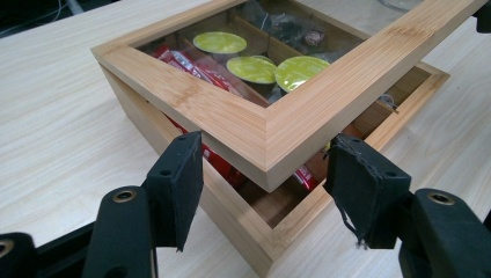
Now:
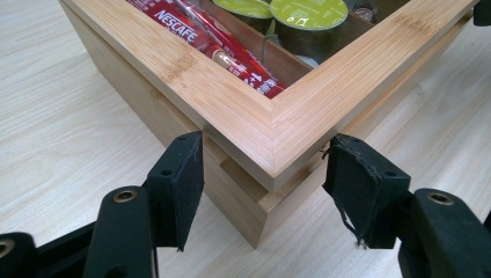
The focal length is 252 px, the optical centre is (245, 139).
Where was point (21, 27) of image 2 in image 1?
[61, 76]
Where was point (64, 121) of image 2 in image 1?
[100, 163]
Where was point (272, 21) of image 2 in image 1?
[275, 86]
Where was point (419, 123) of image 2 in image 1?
[407, 165]
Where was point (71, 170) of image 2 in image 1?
hidden
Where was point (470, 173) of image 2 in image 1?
hidden
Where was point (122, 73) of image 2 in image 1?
[153, 132]
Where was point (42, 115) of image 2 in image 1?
[81, 158]
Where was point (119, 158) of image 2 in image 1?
hidden
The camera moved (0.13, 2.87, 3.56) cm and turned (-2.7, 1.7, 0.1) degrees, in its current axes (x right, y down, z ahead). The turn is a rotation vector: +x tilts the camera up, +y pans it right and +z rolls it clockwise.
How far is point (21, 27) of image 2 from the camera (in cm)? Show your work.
In image 1: (61, 76)
Lens distortion: small
Corrected for the turn = (61, 76) rotated by (2.7, -1.7, -0.1) degrees = (47, 62)
Parallax in y = 62 - 27 = 35 px
Pixels from centre = 62 - 139 = -77 px
Depth = (focal length · move down - pixels from centre · move ahead) / parallax = (252 · 2.87 - (-77) · 3.56) / 35 = (723.24 - (-274.12)) / 35 = 997.36 / 35 = 28.5 cm
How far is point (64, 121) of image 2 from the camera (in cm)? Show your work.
In image 1: (100, 163)
Lens distortion: small
Corrected for the turn = (100, 163) rotated by (2.7, -1.7, -0.1) degrees = (90, 152)
Parallax in y = 152 - 121 = 31 px
Pixels from centre = 152 - 139 = 13 px
Depth = (focal length · move down - pixels from centre · move ahead) / parallax = (252 · 2.87 - 13 · 3.56) / 31 = (723.24 - 46.28) / 31 = 676.96 / 31 = 21.8 cm
